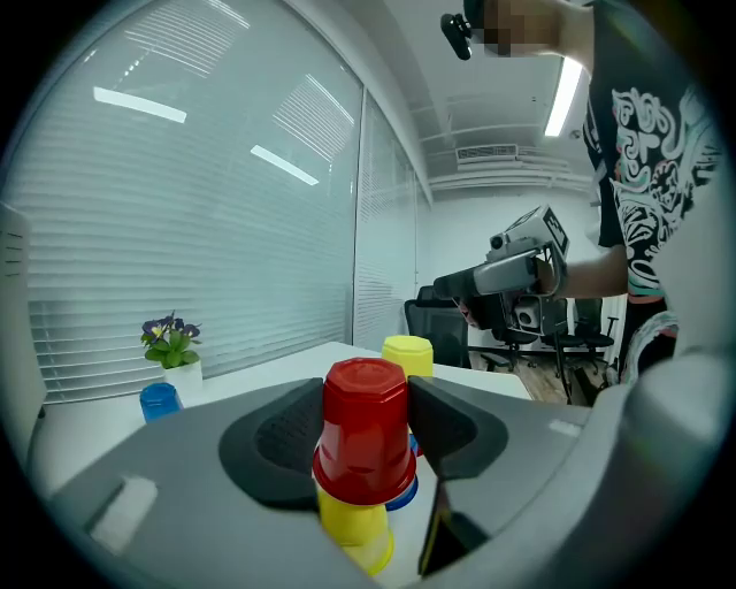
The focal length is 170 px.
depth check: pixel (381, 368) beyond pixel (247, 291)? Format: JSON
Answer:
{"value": false}
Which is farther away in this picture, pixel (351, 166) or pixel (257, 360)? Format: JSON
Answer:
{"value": "pixel (351, 166)"}
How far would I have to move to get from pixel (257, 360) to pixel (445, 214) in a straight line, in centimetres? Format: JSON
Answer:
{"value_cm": 314.6}
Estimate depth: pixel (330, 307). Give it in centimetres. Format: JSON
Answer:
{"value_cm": 66.6}
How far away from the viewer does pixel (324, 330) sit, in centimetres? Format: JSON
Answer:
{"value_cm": 64.1}
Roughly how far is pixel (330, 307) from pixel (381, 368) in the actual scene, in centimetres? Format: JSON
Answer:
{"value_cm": 58.8}
